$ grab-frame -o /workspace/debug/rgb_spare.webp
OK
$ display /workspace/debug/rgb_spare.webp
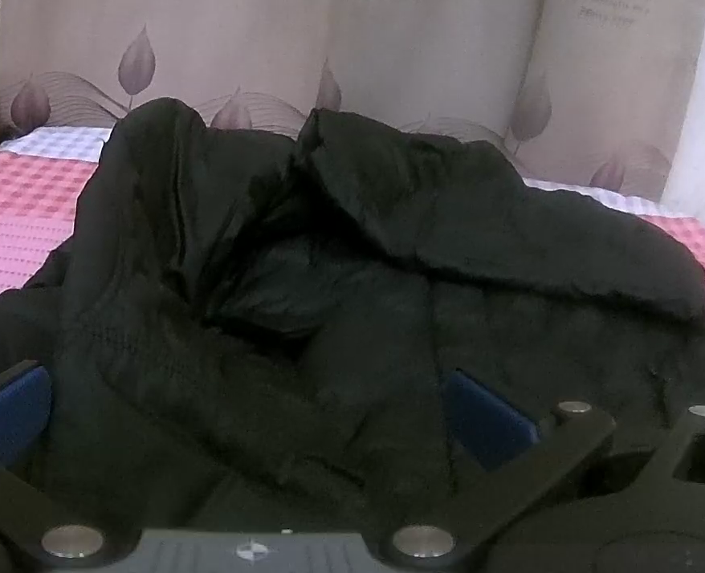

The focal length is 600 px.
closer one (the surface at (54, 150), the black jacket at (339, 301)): the black jacket at (339, 301)
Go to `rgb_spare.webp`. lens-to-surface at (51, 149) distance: 65.6 centimetres
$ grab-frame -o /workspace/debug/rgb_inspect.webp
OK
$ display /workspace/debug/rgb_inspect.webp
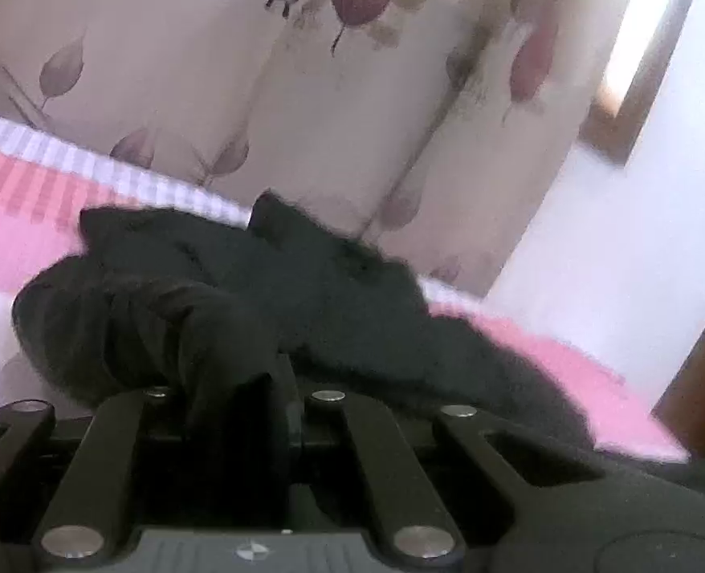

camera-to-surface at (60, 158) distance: 66.2 centimetres
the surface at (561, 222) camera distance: 98.1 centimetres
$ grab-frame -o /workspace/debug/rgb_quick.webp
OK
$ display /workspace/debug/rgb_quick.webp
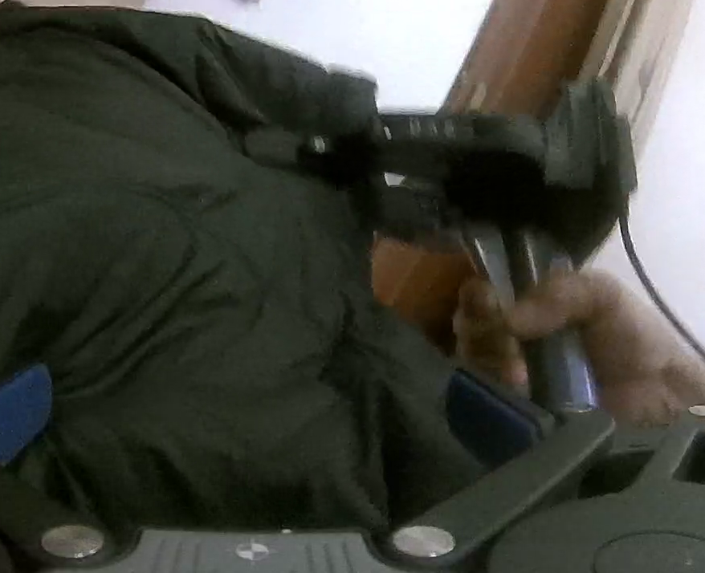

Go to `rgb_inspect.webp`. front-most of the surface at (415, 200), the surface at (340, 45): the surface at (340, 45)
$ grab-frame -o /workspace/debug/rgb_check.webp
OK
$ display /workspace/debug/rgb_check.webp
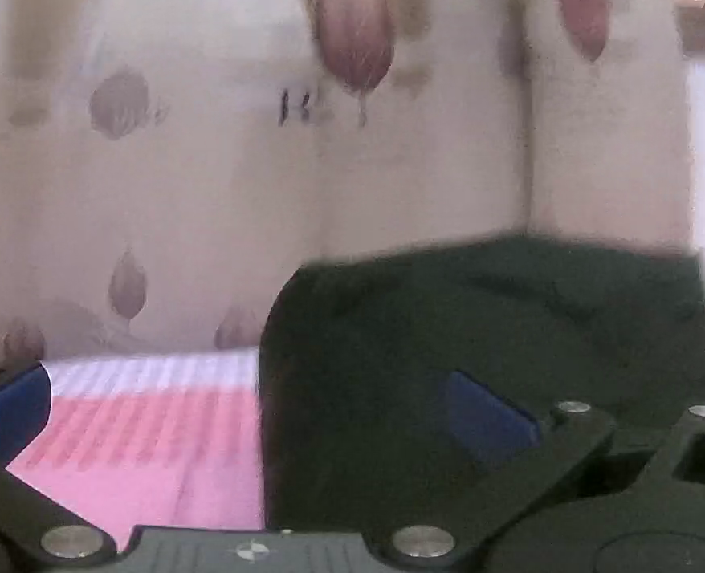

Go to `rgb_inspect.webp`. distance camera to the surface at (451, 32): 77.0 centimetres
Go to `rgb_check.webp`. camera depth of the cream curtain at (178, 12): 62.6 centimetres
